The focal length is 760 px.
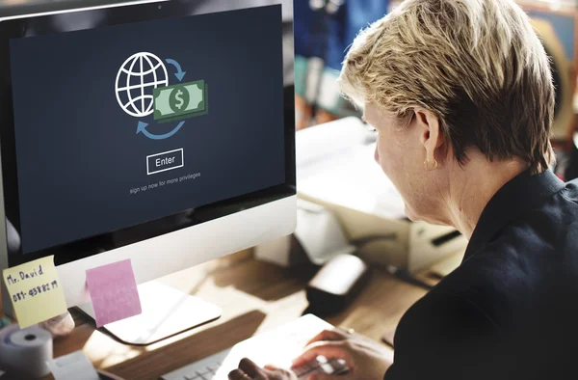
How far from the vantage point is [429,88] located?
103 cm

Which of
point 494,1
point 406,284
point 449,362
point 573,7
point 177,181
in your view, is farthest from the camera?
point 573,7

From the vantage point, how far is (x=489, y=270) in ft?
2.94

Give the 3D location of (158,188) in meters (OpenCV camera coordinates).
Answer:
(-0.21, 0.00, 1.23)

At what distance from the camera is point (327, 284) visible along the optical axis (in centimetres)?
144

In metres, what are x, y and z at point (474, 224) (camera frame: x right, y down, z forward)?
(0.27, 0.05, 1.10)

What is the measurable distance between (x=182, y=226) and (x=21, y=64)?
388 millimetres

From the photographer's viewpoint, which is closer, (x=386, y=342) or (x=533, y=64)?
(x=533, y=64)

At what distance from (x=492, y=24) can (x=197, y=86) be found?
473mm

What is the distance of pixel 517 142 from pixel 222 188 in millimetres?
518

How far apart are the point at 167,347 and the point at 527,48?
29.4 inches

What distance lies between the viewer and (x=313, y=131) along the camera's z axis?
6.05ft

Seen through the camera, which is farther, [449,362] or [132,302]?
[132,302]

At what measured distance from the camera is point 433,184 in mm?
1114

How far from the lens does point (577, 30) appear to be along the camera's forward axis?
1943 millimetres

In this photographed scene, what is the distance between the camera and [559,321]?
35.6 inches

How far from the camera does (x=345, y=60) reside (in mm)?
1165

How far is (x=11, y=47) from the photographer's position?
39.6 inches

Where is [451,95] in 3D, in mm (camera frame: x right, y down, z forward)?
(218, -127, 1017)

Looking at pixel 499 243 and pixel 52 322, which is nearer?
pixel 499 243

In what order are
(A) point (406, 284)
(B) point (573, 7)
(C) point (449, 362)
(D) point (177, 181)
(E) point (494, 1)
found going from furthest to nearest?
(B) point (573, 7) → (A) point (406, 284) → (D) point (177, 181) → (E) point (494, 1) → (C) point (449, 362)

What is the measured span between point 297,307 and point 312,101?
3.39 ft

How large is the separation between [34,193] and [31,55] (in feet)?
0.64
